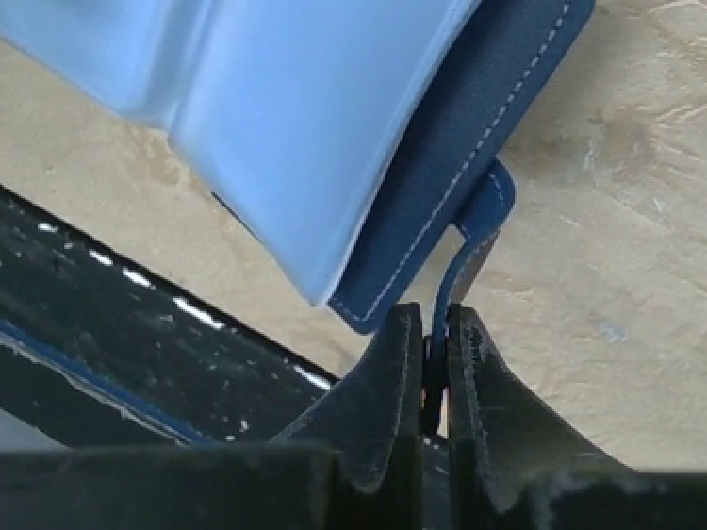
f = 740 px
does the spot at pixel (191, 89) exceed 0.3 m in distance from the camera no
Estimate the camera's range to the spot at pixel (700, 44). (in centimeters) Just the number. 14.3
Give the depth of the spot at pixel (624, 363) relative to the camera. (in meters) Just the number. 0.196
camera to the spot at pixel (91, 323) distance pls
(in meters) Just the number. 0.274
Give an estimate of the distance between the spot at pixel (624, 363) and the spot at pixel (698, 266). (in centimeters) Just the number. 3.7
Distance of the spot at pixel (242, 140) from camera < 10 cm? no
